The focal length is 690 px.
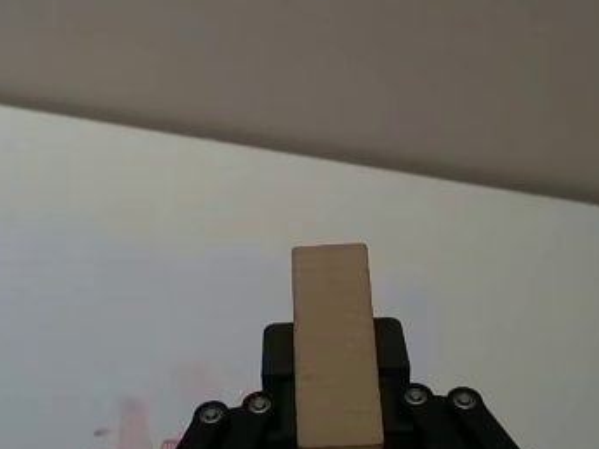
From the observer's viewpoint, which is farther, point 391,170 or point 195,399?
point 391,170

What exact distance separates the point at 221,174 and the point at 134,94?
0.078m

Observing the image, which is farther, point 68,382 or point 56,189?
point 56,189

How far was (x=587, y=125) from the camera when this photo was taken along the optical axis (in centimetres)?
32.1

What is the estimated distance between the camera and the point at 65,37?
0.342 m

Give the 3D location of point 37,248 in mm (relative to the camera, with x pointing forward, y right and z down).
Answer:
(293, -111, 10)

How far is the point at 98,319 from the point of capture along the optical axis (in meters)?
0.275

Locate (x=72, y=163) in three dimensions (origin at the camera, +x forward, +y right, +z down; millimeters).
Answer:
(321, -107, -29)

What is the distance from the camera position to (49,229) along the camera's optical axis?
0.298 metres

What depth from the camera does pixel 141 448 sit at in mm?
247

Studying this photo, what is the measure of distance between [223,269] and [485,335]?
11.1 cm

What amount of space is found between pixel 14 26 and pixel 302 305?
26.3 centimetres

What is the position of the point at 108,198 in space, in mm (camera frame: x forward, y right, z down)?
(311, -86, -12)

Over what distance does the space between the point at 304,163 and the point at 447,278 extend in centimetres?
8.8

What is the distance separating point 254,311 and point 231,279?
0.68 inches

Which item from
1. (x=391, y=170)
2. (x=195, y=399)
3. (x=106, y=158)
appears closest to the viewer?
(x=195, y=399)

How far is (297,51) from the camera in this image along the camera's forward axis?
12.65 inches

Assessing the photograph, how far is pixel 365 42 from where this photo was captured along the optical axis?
31.0 centimetres

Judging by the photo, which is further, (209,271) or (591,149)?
(591,149)

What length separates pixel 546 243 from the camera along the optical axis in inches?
12.15

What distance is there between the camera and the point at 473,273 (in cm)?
29.8

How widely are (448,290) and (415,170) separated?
0.089 m

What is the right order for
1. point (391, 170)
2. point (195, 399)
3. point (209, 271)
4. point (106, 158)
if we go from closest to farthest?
point (195, 399), point (209, 271), point (106, 158), point (391, 170)
